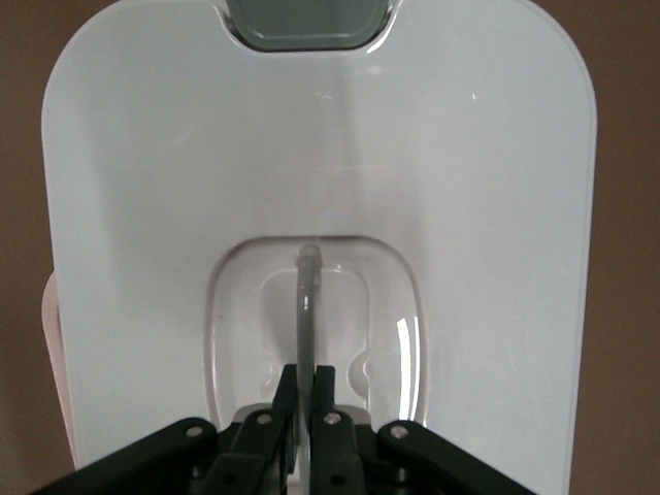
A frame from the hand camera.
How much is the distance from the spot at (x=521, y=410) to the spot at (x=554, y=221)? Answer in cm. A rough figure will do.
8
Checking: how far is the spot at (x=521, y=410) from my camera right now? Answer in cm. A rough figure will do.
17
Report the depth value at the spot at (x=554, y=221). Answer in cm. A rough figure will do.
15
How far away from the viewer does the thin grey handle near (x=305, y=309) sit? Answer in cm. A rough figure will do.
15
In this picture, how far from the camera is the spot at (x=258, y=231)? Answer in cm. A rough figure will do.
16
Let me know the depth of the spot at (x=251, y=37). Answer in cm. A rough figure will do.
15
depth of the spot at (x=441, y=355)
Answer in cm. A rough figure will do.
17
